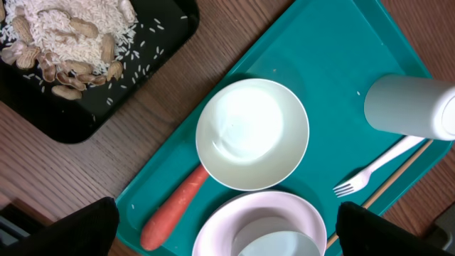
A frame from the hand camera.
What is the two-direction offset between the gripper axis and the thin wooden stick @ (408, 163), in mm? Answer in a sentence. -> To line the gripper up with the thin wooden stick @ (408, 163) in its own frame, it should move 260 millimeters to the right and 117 millimeters down.
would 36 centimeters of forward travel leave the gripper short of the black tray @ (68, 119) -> Nope.
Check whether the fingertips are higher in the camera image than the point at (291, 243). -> Yep.
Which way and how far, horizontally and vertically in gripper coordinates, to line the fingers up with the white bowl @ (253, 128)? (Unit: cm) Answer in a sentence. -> The in-plane displacement from the gripper axis to the white bowl @ (253, 128) amounts to 3 centimeters to the right and 5 centimeters down.
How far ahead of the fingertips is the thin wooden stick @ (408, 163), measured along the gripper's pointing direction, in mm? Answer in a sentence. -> The along-axis distance from the fingertips to the thin wooden stick @ (408, 163) works out to 204 millimeters.
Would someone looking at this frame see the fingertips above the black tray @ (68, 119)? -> Nope.
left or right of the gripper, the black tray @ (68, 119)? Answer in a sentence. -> The black tray @ (68, 119) lies to the gripper's left.
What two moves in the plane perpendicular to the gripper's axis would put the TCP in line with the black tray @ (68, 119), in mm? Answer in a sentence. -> To center the black tray @ (68, 119) on the tool axis, the gripper moves 172 millimeters to the left and 28 millimeters down.
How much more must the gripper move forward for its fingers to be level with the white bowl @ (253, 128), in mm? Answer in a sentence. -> The gripper's remaining advance to be level with the white bowl @ (253, 128) is 182 millimeters.
